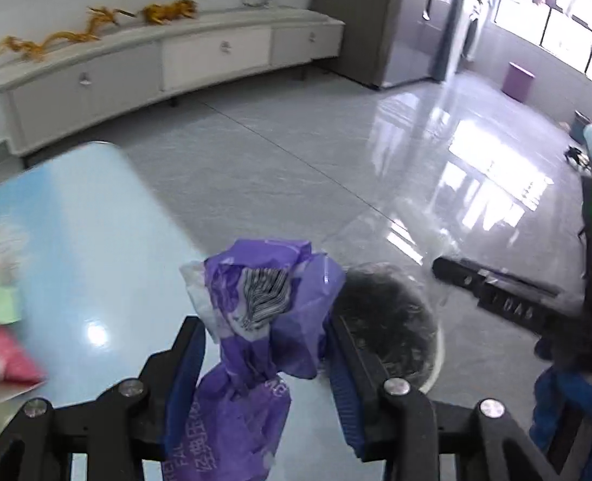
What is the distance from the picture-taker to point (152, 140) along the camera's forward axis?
1.18 meters

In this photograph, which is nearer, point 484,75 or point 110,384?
point 110,384

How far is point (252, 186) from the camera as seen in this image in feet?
3.51

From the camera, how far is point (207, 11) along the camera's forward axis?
133.3 cm

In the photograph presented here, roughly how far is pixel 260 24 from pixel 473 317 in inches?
57.75

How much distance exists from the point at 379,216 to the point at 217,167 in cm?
57.4

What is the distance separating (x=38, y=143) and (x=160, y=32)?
61.8cm

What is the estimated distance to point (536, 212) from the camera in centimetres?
130.3

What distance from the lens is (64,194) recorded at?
11.15 inches

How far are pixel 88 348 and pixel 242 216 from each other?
78.8 cm

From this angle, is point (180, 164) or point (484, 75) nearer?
point (180, 164)

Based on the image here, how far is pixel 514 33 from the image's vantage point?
2634 millimetres

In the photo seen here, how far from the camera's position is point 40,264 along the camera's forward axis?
0.737ft

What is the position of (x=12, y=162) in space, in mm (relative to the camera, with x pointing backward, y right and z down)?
(-990, -1174, -329)

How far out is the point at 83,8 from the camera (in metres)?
0.88

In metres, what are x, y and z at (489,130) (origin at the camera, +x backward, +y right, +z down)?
(-1.885, 1.323, -0.724)

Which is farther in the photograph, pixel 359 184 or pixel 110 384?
pixel 359 184

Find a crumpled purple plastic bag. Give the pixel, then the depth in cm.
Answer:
(252, 360), 10.1 cm

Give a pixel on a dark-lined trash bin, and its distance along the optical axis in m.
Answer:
(387, 322), 0.537 m

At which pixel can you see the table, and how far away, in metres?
(116, 219), 0.272 metres
